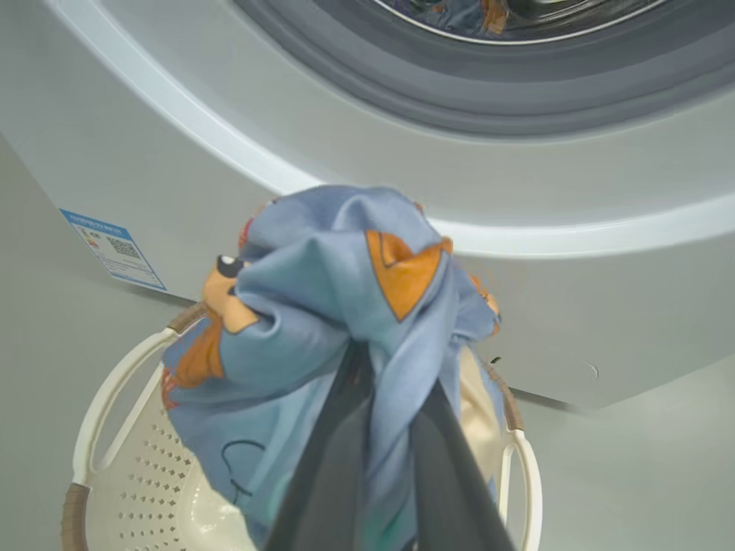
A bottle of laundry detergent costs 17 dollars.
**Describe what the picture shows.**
A gripper holds a bunched-up blue patterned cloth above a white laundry basket, in front of a front-loading washing machine or dryer.

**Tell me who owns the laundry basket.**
Can't tell from the photo.

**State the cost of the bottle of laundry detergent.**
The bottle of laundry detergent costs 17 dollars.

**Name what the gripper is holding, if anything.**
A blue cloth with cartoon-like patterns.

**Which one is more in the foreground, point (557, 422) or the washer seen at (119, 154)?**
The washer seen at (119, 154)

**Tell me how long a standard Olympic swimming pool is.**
A standard Olympic swimming pool is 50 meters long.

